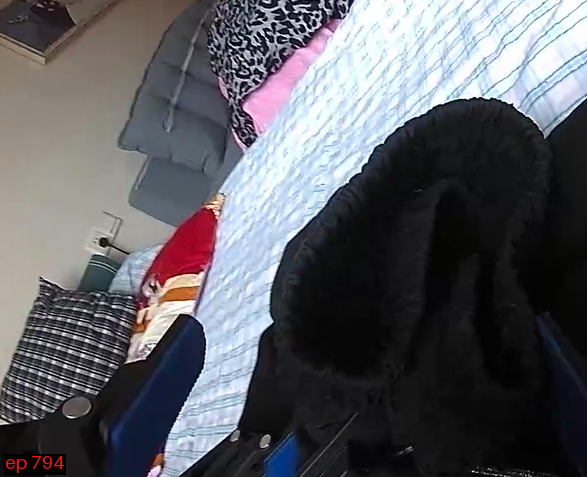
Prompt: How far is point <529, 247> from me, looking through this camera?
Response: 0.12 m

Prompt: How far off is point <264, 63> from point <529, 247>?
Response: 1.14 m

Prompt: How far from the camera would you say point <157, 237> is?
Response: 1.64 m

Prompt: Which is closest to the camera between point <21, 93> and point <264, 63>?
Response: Point <264, 63>

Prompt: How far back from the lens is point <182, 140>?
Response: 1.63 m

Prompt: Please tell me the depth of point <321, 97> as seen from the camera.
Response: 0.66 m

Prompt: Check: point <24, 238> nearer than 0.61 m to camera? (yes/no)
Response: No

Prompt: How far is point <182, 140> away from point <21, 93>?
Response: 0.90 m

